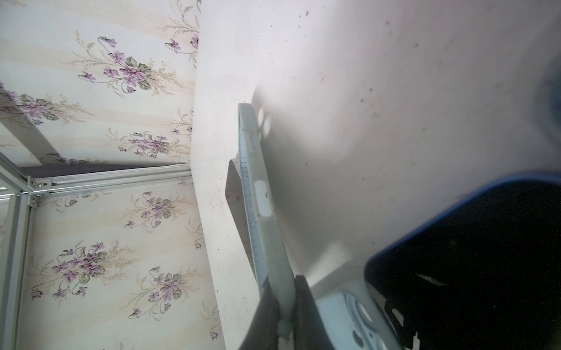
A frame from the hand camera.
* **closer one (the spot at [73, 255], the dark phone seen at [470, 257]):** the dark phone seen at [470, 257]
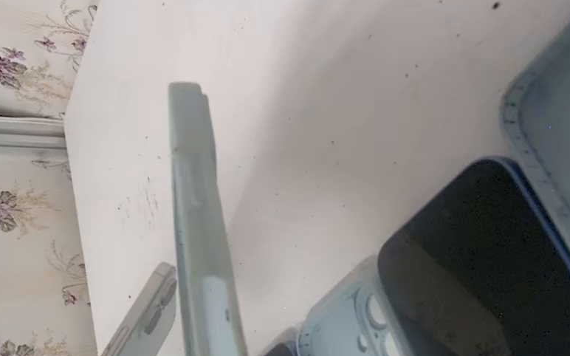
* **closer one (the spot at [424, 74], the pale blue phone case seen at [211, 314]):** the pale blue phone case seen at [211, 314]
